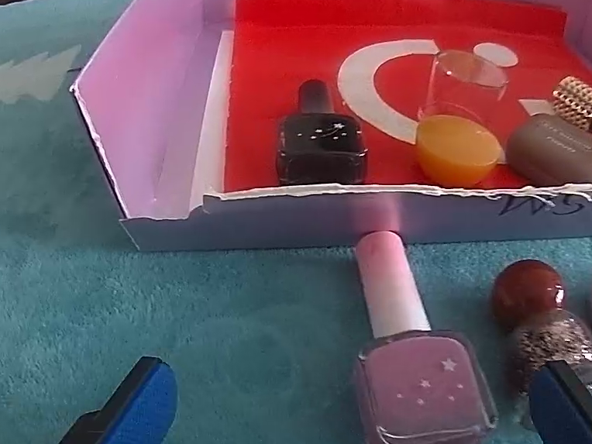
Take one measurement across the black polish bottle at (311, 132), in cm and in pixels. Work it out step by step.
Actual span ≈ 3.2 cm
Edges: (279, 132), (361, 132)
Span in the image = 361 - 279 = 82 px
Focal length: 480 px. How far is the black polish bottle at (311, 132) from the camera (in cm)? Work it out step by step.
Depth = focal length · actual span / span in the image = 480 · 3.2 / 82 = 18.7 cm
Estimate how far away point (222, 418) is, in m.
0.125
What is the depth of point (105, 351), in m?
0.134
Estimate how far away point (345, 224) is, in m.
0.155
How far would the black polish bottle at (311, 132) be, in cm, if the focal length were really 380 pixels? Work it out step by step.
Depth = focal length · actual span / span in the image = 380 · 3.2 / 82 = 14.8 cm
